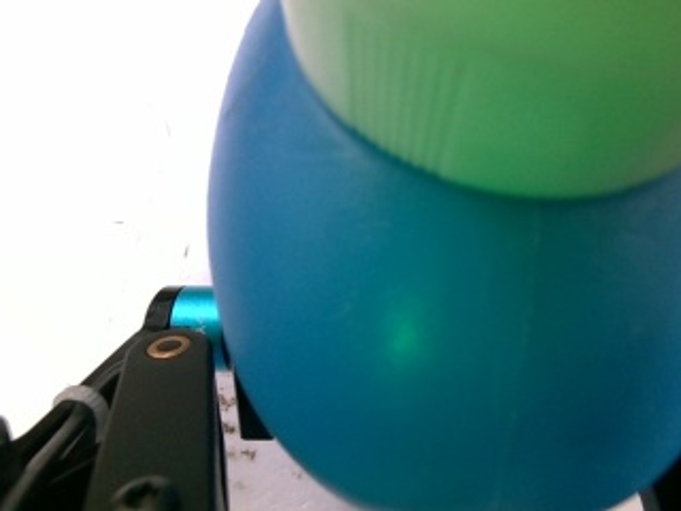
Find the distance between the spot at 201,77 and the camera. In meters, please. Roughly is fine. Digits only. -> 0.26
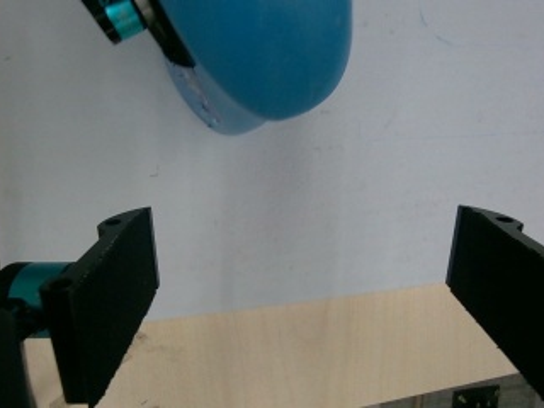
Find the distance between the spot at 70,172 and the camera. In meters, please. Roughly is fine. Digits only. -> 0.23
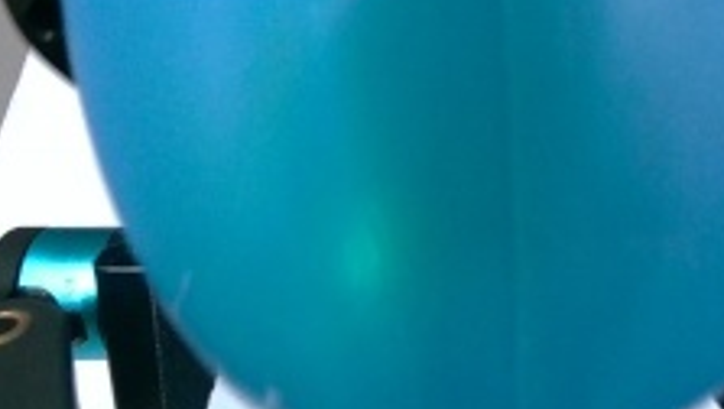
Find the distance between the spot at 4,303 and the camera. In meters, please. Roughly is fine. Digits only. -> 0.06
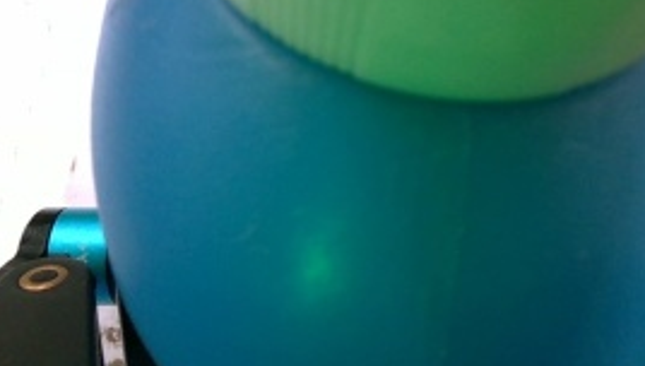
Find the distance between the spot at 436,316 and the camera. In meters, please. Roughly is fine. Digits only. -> 0.06
